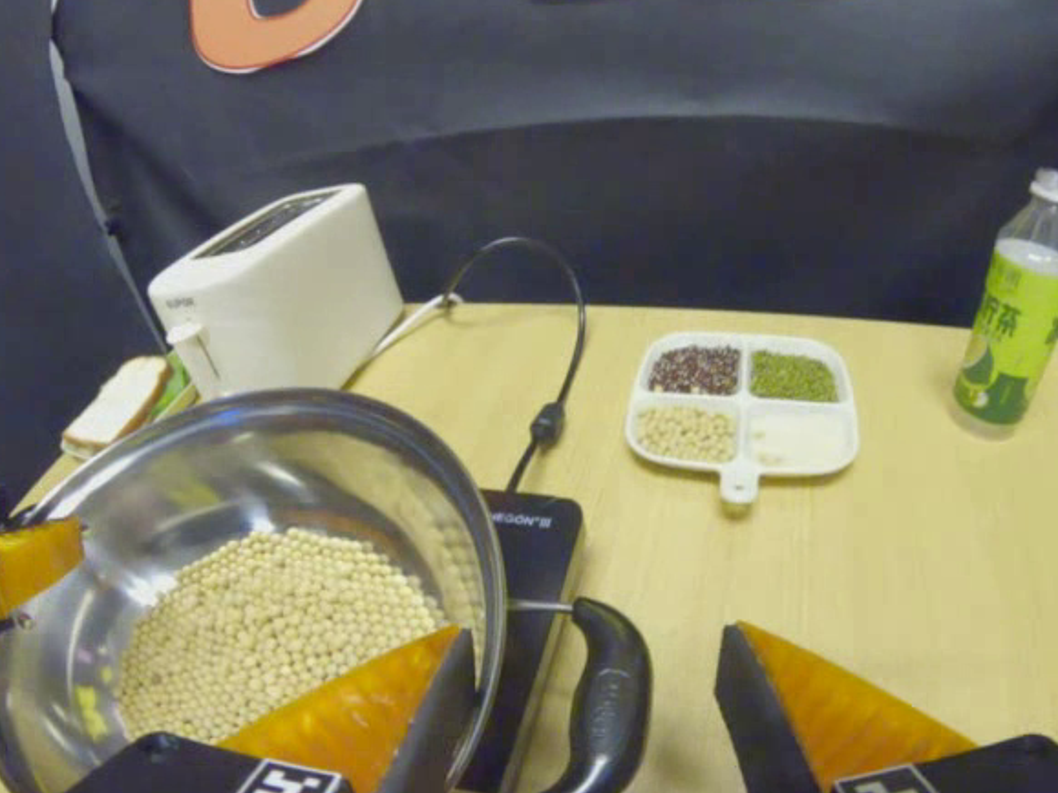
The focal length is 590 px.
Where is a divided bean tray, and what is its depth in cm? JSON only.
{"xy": [797, 433], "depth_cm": 38.1}
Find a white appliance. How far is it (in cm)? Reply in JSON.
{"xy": [276, 302], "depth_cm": 37.5}
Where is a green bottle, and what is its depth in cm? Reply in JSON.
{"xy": [1033, 265], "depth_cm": 28.1}
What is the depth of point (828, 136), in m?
0.486
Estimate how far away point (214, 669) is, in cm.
19.9
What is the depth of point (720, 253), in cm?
59.5
